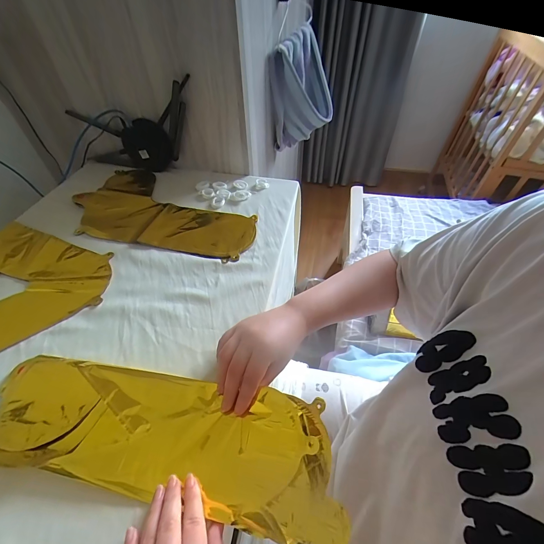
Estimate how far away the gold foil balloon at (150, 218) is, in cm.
58.6
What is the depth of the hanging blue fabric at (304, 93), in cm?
82.0
